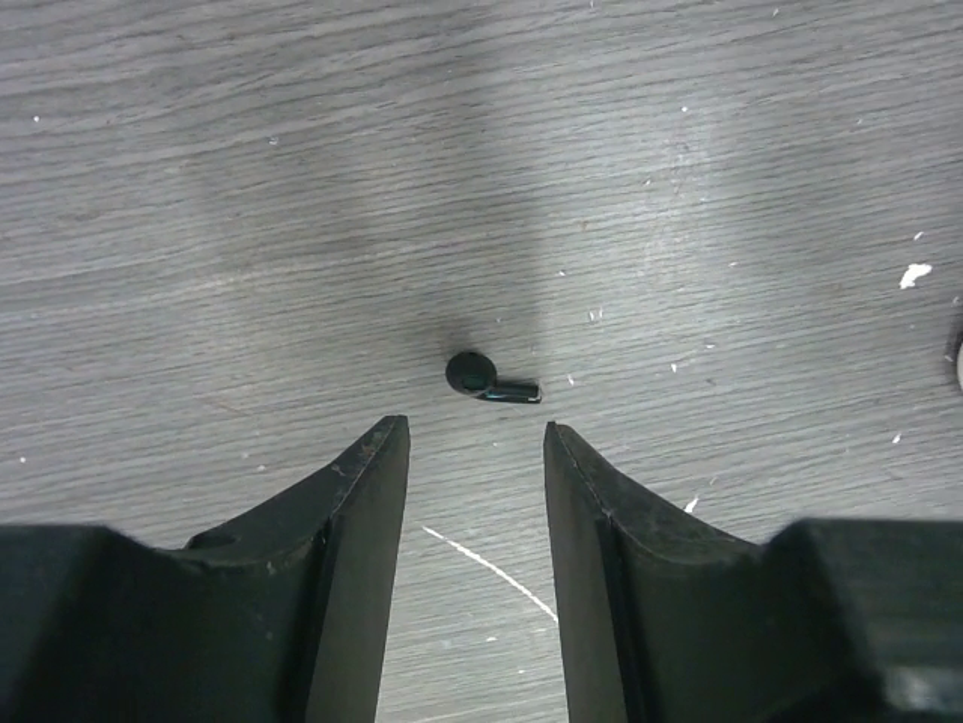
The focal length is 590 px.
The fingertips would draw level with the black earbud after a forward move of 3.0 cm.
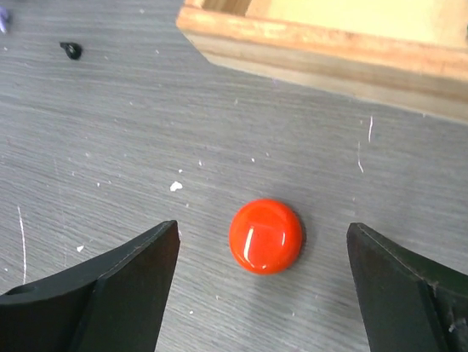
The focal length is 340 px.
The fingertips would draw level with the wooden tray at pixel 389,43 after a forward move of 9.0 cm.
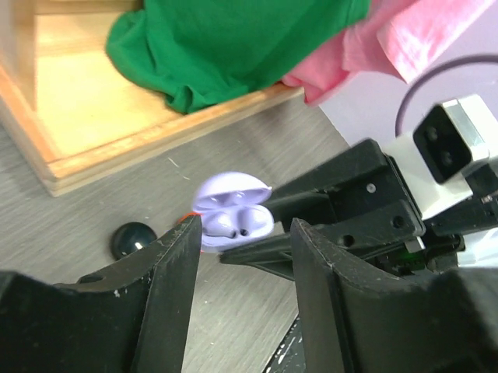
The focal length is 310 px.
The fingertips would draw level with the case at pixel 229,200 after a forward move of 2.2 cm.
